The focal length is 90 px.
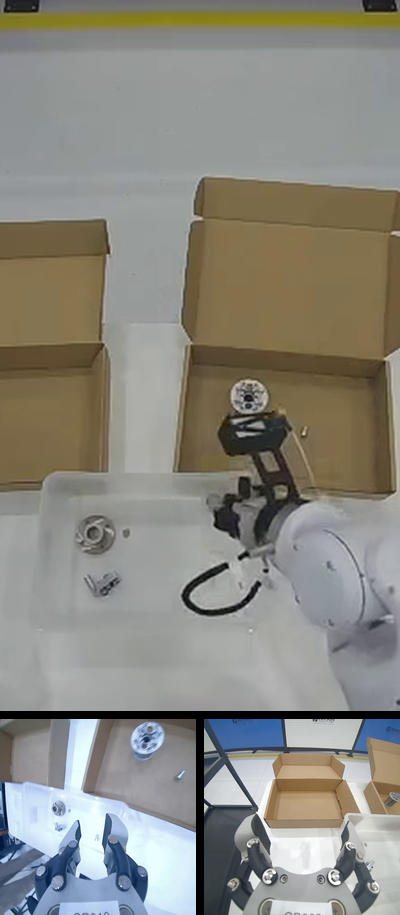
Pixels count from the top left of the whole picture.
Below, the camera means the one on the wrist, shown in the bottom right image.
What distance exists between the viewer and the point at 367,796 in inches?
16.48

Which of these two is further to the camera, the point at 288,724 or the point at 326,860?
the point at 288,724

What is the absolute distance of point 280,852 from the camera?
281 mm

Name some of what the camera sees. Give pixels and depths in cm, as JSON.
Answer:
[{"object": "black rack", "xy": [208, 839], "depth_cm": 44.8}, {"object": "bench", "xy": [299, 834], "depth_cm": 31.6}]

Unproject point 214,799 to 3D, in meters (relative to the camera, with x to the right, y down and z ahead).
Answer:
(-1.149, -0.237, 1.071)

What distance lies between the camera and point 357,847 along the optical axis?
8.3 centimetres

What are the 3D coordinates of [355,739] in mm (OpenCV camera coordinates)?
(982, -1420, 1566)

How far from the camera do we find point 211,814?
537 millimetres

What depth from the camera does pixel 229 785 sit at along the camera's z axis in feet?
3.96

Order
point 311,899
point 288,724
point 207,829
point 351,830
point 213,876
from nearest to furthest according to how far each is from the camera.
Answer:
point 311,899 → point 351,830 → point 213,876 → point 207,829 → point 288,724

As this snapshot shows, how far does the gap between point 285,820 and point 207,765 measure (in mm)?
382

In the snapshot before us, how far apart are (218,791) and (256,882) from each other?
4.838 ft

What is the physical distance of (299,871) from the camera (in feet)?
0.85

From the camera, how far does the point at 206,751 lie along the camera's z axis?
1514 mm

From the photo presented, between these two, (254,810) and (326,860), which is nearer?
(326,860)

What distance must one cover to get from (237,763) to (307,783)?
1.85m

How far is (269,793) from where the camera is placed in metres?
0.42

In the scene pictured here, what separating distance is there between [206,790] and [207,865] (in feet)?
4.43
